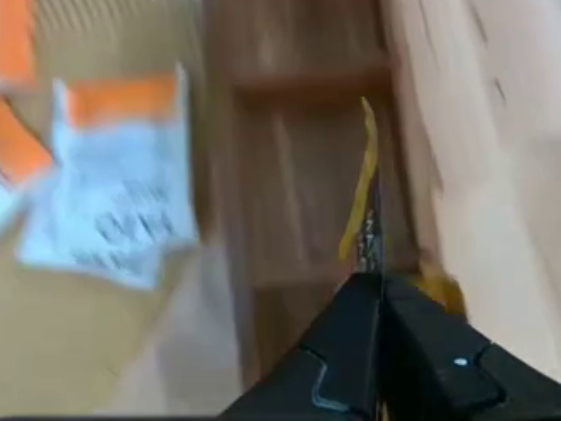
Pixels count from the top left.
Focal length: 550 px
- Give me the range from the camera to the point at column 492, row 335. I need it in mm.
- 240 mm or so.
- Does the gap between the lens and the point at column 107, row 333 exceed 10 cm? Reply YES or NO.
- YES
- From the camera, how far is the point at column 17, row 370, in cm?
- It's 26.3 cm away.
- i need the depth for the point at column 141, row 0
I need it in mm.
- Estimated at 279 mm.
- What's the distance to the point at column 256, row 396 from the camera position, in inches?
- The depth is 2.5 in.
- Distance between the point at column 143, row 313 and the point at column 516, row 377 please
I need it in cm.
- I'd say 21.8 cm.
